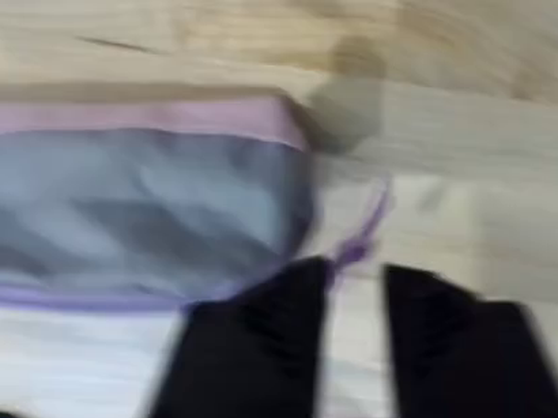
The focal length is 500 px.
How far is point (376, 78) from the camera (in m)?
0.226
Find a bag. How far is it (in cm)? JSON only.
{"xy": [115, 198], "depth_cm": 20.7}
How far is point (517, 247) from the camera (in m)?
0.293
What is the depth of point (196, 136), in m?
0.216
